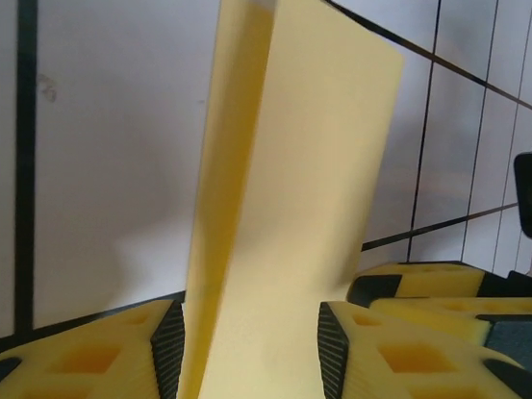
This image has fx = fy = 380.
The Euclidean distance from the gripper fingertips to the paper at (291, 251) is 5.3 cm.
